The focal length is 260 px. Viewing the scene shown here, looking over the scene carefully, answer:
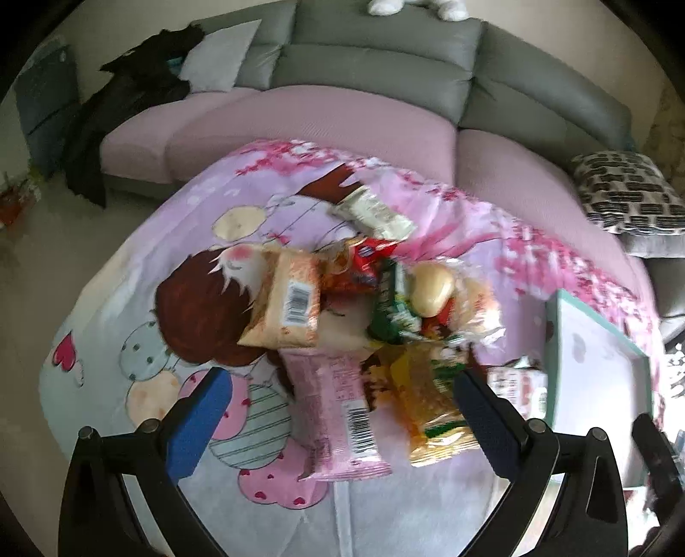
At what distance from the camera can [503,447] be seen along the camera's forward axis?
6.1cm

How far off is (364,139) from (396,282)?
0.403 m

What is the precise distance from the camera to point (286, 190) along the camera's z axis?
325mm

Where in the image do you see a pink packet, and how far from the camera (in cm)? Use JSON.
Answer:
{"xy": [338, 411], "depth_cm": 16.3}

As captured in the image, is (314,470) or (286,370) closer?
(314,470)

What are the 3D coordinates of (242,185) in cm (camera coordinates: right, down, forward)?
(-13.8, -15.3, 32.8)

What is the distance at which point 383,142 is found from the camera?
48.0 centimetres

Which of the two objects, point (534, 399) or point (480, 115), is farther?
point (480, 115)

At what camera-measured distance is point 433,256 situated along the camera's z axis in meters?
0.293

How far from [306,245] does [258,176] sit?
16.3 cm

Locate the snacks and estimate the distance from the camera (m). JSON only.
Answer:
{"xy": [390, 310], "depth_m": 0.208}

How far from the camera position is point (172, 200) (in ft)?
1.012

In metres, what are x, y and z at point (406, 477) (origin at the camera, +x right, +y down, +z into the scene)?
(0.051, 0.143, 0.166)

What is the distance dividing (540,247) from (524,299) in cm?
14.0

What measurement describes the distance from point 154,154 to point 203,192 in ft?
1.815

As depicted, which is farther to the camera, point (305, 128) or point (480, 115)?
point (480, 115)

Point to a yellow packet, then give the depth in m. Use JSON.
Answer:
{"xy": [433, 406], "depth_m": 0.147}

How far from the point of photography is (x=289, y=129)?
1.600 ft

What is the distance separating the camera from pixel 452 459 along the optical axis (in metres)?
0.174

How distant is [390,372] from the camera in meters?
0.198
